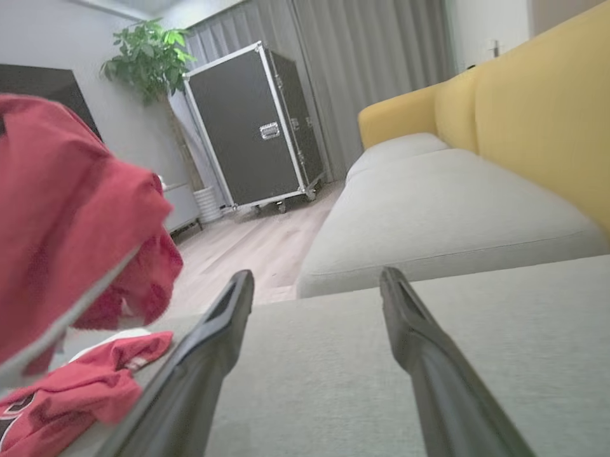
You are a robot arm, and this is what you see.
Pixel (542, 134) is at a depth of 2.4 feet.
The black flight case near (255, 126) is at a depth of 8.6 feet.
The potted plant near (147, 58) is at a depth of 9.7 feet.
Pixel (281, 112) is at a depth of 8.4 feet.
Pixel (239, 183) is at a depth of 9.3 feet.
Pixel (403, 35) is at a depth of 10.3 feet.
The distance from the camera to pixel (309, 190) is 9.3 feet.
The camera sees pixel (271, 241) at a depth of 6.9 feet.
